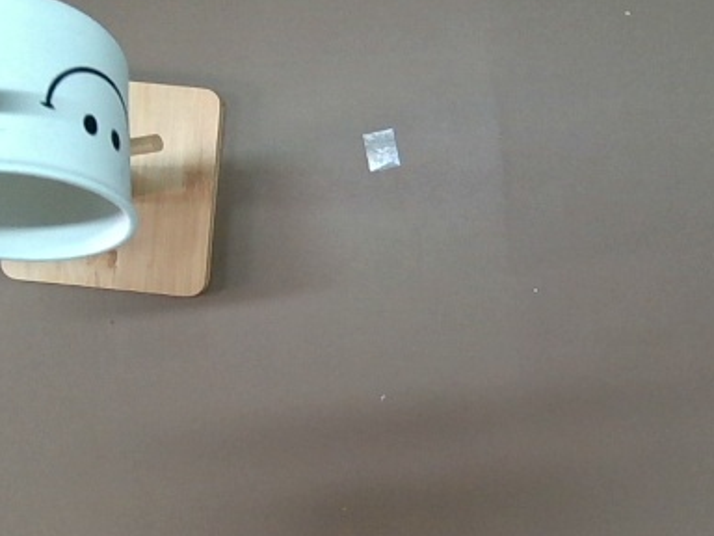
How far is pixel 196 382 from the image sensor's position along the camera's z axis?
0.578 meters

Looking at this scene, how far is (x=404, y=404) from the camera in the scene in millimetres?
567

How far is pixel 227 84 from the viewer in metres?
0.574

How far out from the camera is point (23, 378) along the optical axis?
23.13 inches

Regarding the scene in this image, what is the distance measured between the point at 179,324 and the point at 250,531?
0.175 metres

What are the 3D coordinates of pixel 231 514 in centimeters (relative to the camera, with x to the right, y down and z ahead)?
(-10.0, 19.8, 57.6)

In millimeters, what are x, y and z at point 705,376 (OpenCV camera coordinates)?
(277, 86, 550)

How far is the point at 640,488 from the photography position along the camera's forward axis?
1.817 feet

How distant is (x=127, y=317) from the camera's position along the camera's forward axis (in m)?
0.581

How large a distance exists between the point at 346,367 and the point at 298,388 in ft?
0.137

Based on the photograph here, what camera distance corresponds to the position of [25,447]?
0.588m

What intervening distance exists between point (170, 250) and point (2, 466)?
0.224 m

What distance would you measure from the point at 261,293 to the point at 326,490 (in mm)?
166

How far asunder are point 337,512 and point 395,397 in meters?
0.104

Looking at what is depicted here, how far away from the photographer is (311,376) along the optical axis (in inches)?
22.50

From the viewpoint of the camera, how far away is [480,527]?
56.3 centimetres

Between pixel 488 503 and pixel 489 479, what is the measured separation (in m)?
0.020

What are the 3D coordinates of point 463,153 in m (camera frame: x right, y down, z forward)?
(0.084, -0.089, 0.563)
